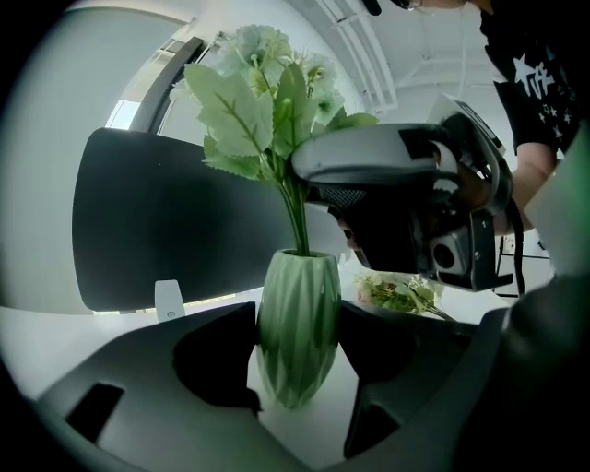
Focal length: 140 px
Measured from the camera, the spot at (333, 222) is 45.8 centimetres away.
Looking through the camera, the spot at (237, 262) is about 22.3 centimetres away.
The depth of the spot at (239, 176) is 20.9 centimetres.
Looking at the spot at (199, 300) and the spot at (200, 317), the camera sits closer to the spot at (200, 317).
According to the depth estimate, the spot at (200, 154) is 16.0 centimetres from the camera.
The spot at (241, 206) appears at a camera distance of 22.0 centimetres.
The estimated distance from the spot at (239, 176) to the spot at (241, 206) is 5.1 centimetres.
